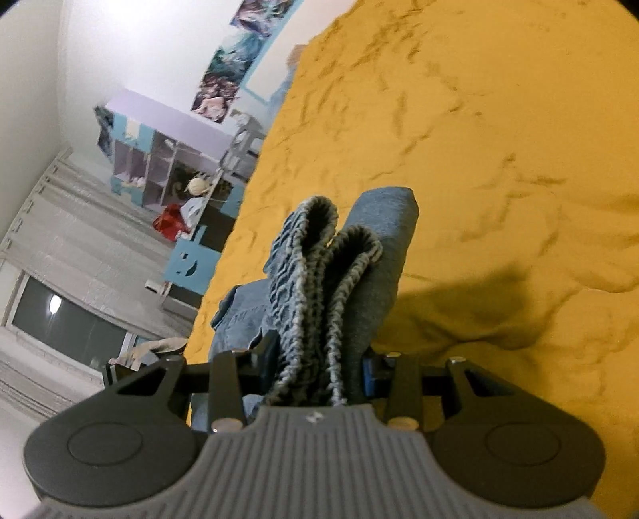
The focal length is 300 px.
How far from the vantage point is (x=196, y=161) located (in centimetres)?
233.0

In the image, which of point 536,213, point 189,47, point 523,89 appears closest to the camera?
point 536,213

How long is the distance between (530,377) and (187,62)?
235.0 cm

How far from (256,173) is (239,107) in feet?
3.528

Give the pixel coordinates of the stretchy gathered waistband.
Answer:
(304,280)

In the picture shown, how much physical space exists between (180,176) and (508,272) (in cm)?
301.2

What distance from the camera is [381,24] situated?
78.4 centimetres

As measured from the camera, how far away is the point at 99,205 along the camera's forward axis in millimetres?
2400

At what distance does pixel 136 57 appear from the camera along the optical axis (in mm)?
1503

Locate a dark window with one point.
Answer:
(60,323)

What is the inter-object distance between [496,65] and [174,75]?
2.203m

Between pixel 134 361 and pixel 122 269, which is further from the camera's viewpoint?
pixel 122 269

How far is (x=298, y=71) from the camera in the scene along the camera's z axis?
120.5 cm

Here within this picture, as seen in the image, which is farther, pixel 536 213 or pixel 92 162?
pixel 92 162

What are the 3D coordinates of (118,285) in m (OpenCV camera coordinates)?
(-1.849, 0.143, 2.311)

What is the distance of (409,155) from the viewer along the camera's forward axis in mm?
461

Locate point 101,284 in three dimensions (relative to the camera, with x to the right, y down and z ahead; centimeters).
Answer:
(-198.5, 13.4, 220.9)

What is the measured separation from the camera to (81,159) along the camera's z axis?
236.7cm

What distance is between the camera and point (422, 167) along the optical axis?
1.368ft
